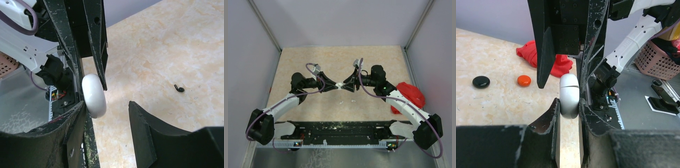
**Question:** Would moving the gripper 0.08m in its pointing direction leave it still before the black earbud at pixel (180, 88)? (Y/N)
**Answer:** Y.

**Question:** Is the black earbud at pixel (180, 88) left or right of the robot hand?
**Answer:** right

